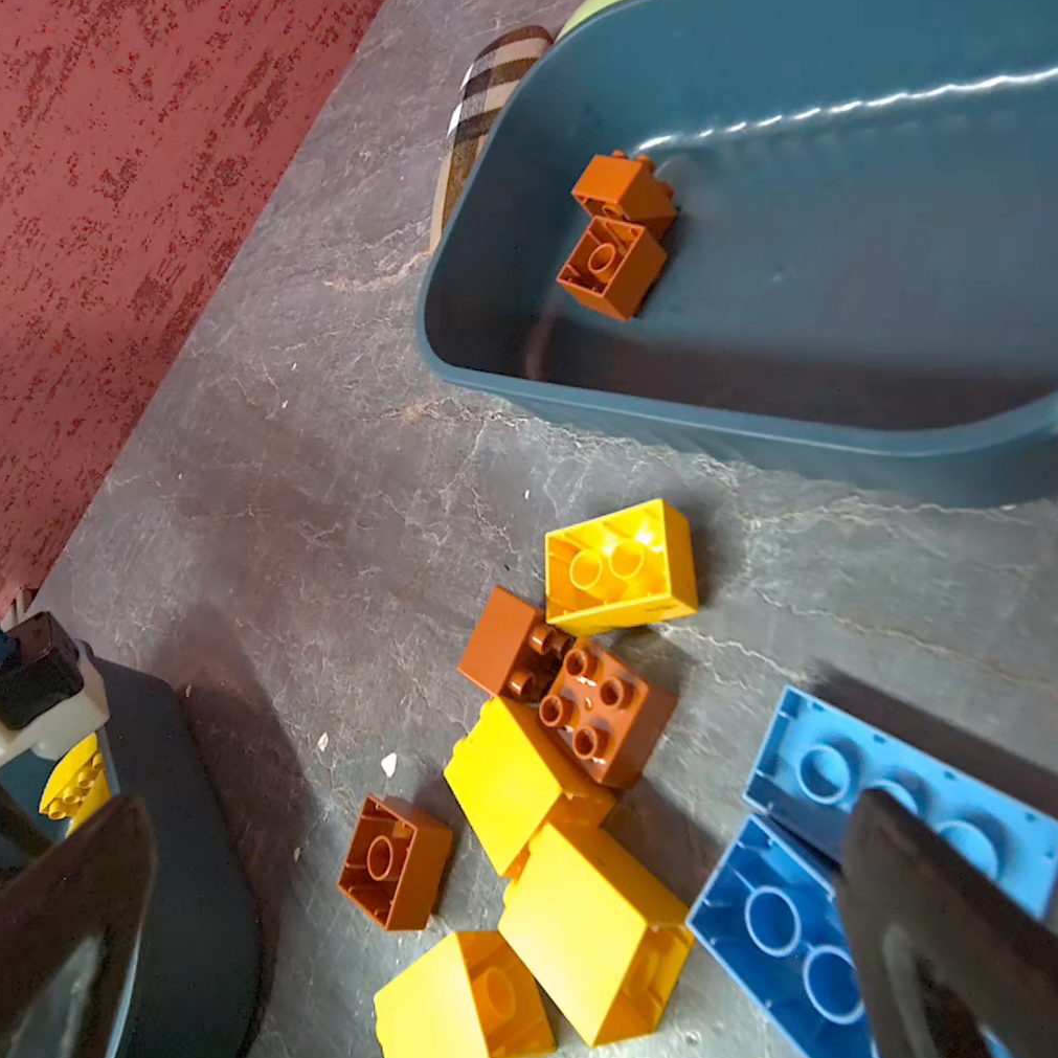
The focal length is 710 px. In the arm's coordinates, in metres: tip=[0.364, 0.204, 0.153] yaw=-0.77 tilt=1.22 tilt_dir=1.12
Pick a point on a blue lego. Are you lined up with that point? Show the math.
Blue lego: at (765, 914)
Spot straight below the gripper: (796, 901)
Gap right in the image ~ -0.009 m
Gap up in the image ~ -0.002 m
Image right, in the arm's axes = (cos(yaw), sin(yaw)) = (cos(-0.77), sin(-0.77)) = (0.718, -0.696)
Image up, in the arm's axes = (-sin(yaw), cos(yaw)) = (0.696, 0.718)
Move = gap right * image right + gap up * image up = -0.009 * (0.718, -0.696) + (-0.002) * (0.696, 0.718) = (-0.008, 0.005) m
Target = tip + move = (0.364, 0.204) + (-0.008, 0.005) = (0.356, 0.209) m
Length of the move = sqrt((-0.008)**2 + 0.005**2) = 0.009 m
Lined up (within 0.02 m)? 0.009 < 0.02, so yes
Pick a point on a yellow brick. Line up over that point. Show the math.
Yellow brick: at (591, 927)
Spot straight below the gripper: (796, 901)
Gap right in the image ~ -0.052 m
Gap up in the image ~ -0.003 m
Image right, in the arm's axes = (cos(yaw), sin(yaw)) = (cos(-0.77), sin(-0.77)) = (0.718, -0.696)
Image up, in the arm's axes = (-sin(yaw), cos(yaw)) = (0.696, 0.718)
Move = gap right * image right + gap up * image up = -0.052 * (0.718, -0.696) + (-0.003) * (0.696, 0.718) = (-0.039, 0.034) m
Target = tip + move = (0.364, 0.204) + (-0.039, 0.034) = (0.325, 0.238) m
Length of the move = sqrt((-0.039)**2 + 0.034**2) = 0.052 m
Lined up already (within 0.02 m)? 0.052 >= 0.02, so no
